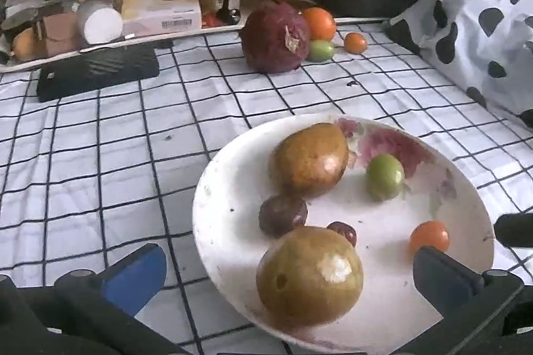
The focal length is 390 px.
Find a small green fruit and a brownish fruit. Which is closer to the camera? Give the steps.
Small green fruit: at (385, 173), depth ≈ 27.8 cm
Brownish fruit: at (309, 276), depth ≈ 17.5 cm
Comparison: 17.5 < 27.8
Closer to the camera: brownish fruit
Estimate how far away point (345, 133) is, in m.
0.321
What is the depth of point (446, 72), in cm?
46.2
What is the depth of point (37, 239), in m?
0.232
